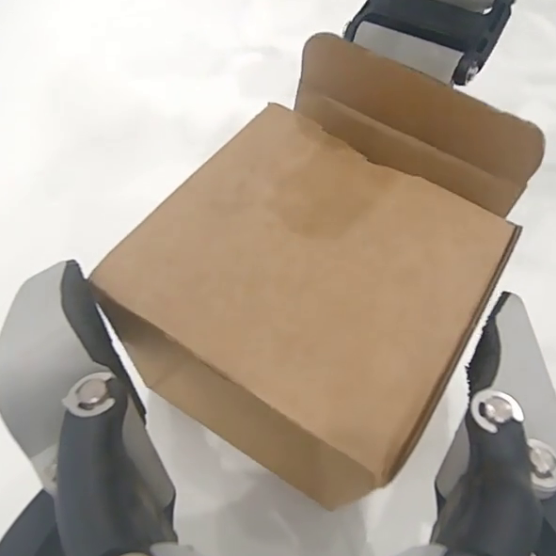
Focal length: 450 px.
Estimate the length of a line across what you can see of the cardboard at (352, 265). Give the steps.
Real size ≈ 8.6 cm
Endpoints: (203, 165), (466, 341)
Apparent size = √((466 − 203)² + (341 − 165)²) = 316 px
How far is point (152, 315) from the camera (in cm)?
10.4
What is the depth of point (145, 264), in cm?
11.1
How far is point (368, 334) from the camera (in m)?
0.106
